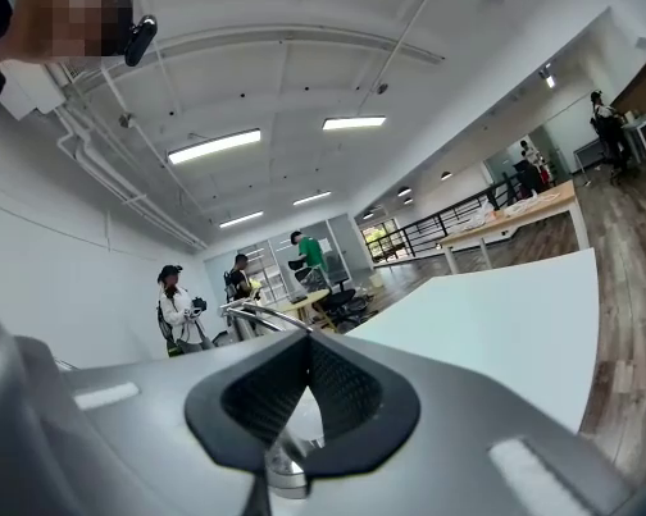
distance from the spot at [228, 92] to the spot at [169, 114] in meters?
Approximately 0.90 m.
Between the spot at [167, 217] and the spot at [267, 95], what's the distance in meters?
Approximately 2.70 m.
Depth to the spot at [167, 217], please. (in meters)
Approximately 2.78 m.
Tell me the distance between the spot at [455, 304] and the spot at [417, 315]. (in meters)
Approximately 0.12 m.
